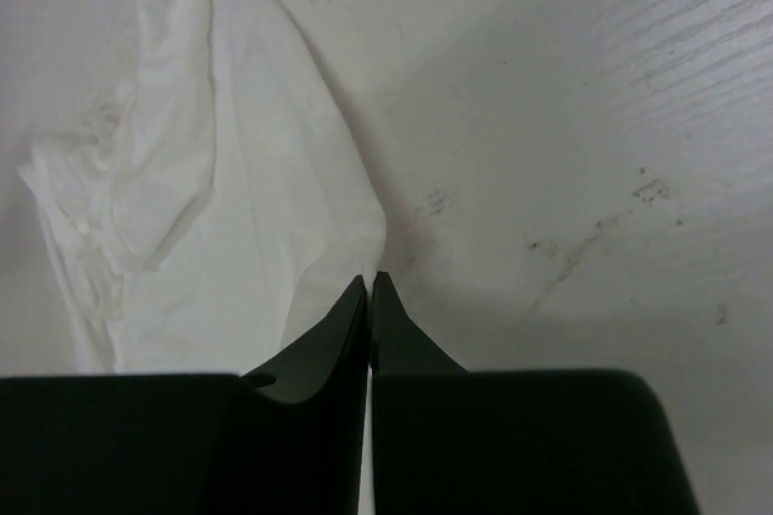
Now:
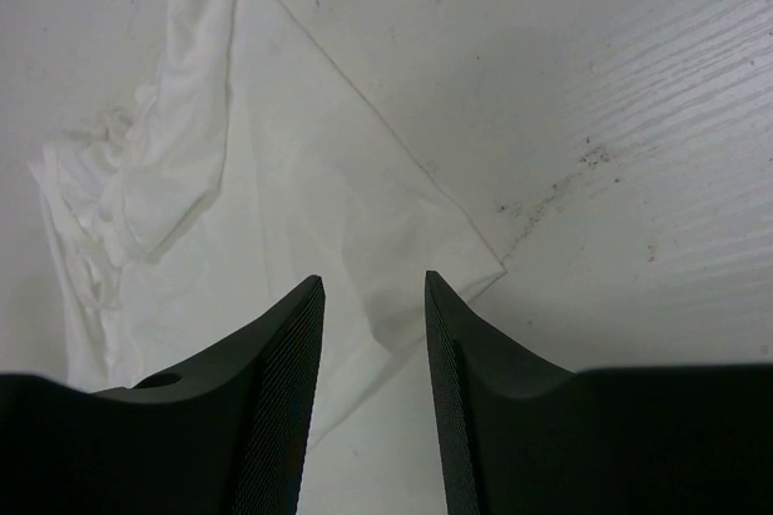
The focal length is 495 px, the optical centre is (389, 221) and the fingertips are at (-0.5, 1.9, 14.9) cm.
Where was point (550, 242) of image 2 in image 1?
[592, 290]
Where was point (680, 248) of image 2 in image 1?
[760, 311]
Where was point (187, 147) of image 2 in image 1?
[173, 149]
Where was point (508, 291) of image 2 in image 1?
[540, 341]
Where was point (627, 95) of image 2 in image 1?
[694, 117]
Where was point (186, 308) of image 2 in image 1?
[187, 323]
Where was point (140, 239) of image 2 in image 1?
[133, 248]
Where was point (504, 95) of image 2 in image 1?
[537, 110]
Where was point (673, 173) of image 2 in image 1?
[754, 217]
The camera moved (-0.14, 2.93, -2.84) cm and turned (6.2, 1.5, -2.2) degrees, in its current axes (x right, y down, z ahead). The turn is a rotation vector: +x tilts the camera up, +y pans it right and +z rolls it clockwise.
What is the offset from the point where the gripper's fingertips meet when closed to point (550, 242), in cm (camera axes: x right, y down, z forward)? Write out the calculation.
In image 1: (592, 290)
Lens distortion: small
With the camera's turn undone = (592, 290) rotated by (-6.2, -1.5, 2.2) degrees = (577, 352)
Disparity in y = 352 − 242 = 110 px
Pixels from centre = 352 − 221 = 131 px
Depth = (focal length × move down − pixels from centre × move ahead) ÷ disparity = (495 × 2.93 − 131 × (-2.84)) ÷ 110 = (1450.35 − (-372.04)) ÷ 110 = 1822.39 ÷ 110 = 16.6 cm
Right of the camera = (x − centre x) × depth ÷ focal length = (550 − 389) × 16.6 ÷ 495 = 5.4 cm
Down from the camera = (y − centre y) × depth ÷ focal length = (242 − 221) × 16.6 ÷ 495 = 0.7 cm
From the fingertips = (right, down, depth) − fingertips = (5.4, 0.7, 16.6) − (-0.5, 1.9, 14.9) = (5.9, -1.2, 1.7) cm
Would the fingertips close on that exact spot? no
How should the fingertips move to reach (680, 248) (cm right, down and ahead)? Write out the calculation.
In image 1: (760, 311)
Lens distortion: small
With the camera's turn undone = (760, 311) rotated by (-6.2, -1.5, 2.2) degrees = (745, 380)
Disparity in y = 380 − 248 = 132 px
Pixels from centre = 380 − 221 = 159 px
Depth = (focal length × move down − pixels from centre × move ahead) ÷ disparity = (495 × 2.93 − 159 × (-2.84)) ÷ 132 = (1450.35 − (-451.56)) ÷ 132 = 1901.91 ÷ 132 = 14.4 cm
Right of the camera = (x − centre x) × depth ÷ focal length = (680 − 389) × 14.4 ÷ 495 = 8.5 cm
Down from the camera = (y − centre y) × depth ÷ focal length = (248 − 221) × 14.4 ÷ 495 = 0.8 cm
From the fingertips = (right, down, depth) − fingertips = (8.5, 0.8, 14.4) − (-0.5, 1.9, 14.9) = (9.0, -1.1, -0.5) cm
Would the fingertips close on that exact spot? no
